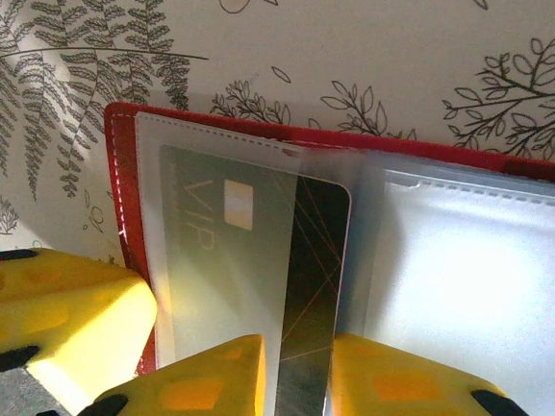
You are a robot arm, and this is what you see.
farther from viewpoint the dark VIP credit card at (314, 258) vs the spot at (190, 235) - The spot at (190, 235).
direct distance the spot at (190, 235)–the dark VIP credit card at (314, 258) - 39 millimeters.
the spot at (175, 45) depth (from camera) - 99 millimeters.
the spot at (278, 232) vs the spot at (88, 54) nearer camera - The spot at (278, 232).
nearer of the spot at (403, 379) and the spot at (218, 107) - The spot at (403, 379).
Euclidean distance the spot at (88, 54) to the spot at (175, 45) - 34 millimeters.
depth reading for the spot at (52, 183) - 140 millimeters.
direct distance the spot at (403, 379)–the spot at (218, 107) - 76 millimeters.
